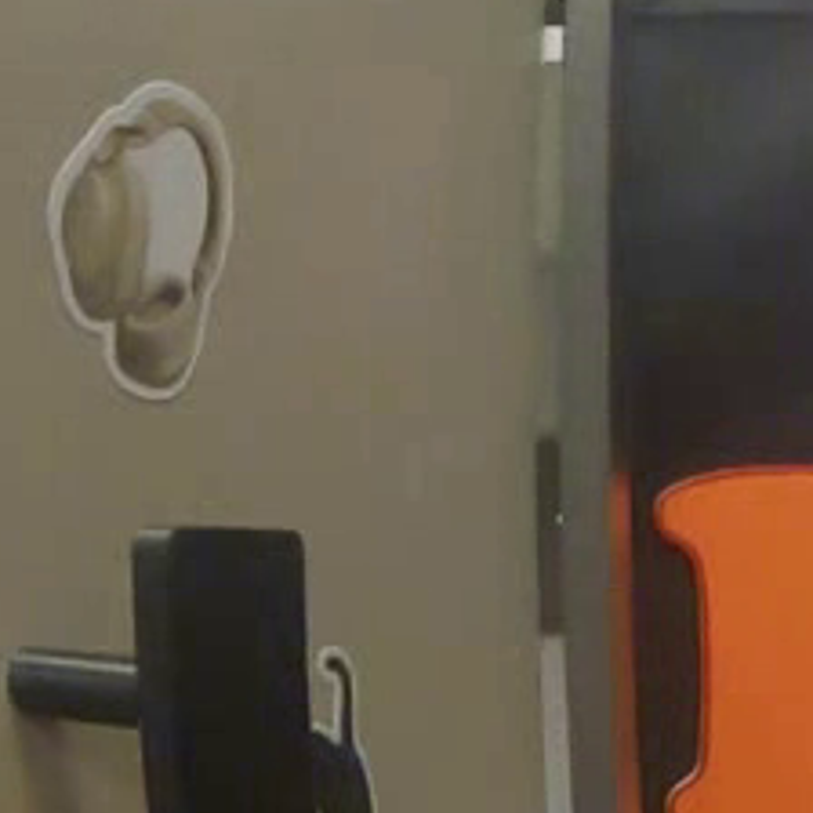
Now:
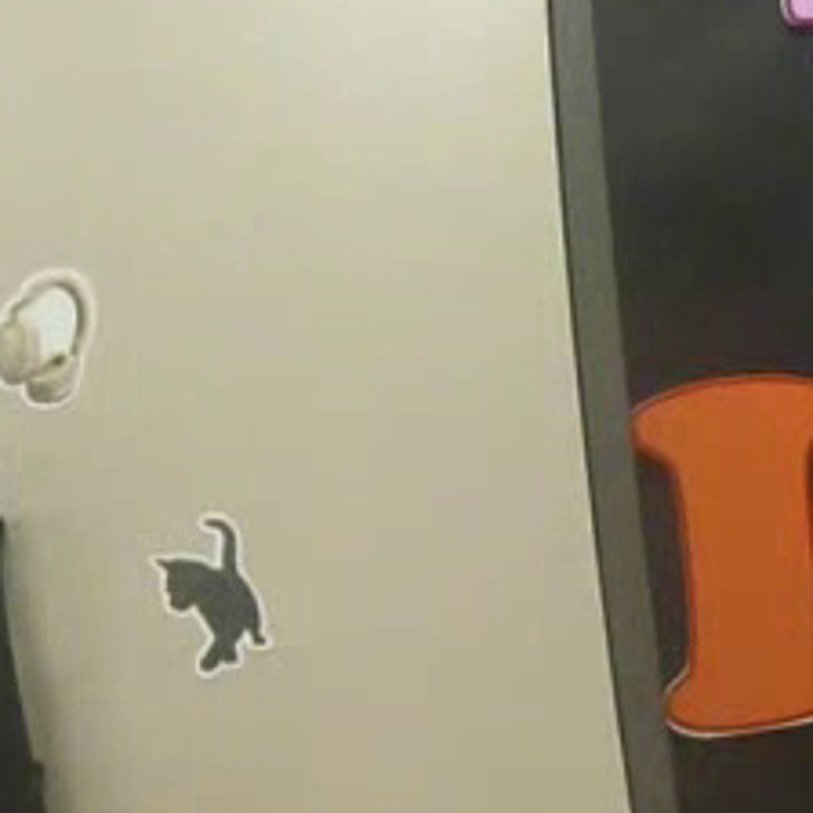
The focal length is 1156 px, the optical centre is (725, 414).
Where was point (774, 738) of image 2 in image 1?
out of view
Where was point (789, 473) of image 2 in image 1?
out of view
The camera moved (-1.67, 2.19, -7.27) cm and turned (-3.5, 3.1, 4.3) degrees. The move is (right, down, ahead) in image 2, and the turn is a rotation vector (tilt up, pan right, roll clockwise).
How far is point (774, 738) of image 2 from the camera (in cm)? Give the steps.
In image 1: out of view, so can't triangulate
Depth: about 86.9 cm
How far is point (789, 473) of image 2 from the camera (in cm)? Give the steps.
In image 1: out of view, so can't triangulate
Depth: about 88.5 cm
